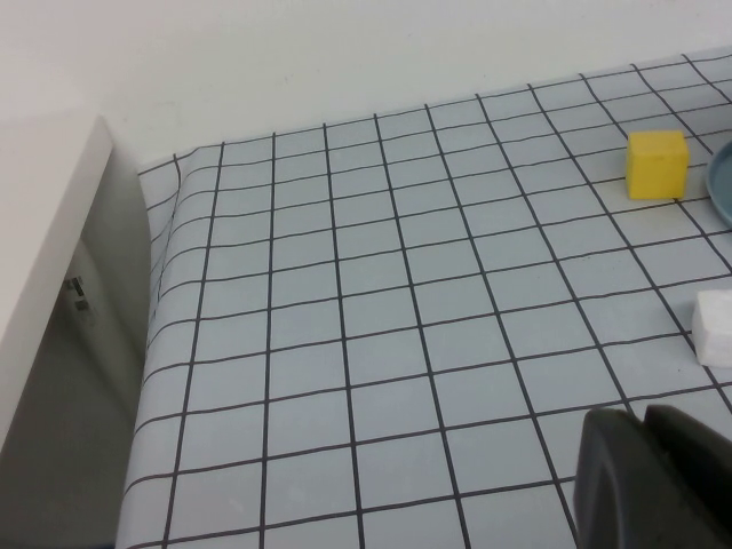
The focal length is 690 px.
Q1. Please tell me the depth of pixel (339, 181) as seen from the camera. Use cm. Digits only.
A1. 63.1

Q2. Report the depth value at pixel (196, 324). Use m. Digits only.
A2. 0.502

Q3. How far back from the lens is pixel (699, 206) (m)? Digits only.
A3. 0.520

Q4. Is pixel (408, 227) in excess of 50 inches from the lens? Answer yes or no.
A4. No.

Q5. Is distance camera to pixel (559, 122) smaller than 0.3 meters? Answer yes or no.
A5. No.

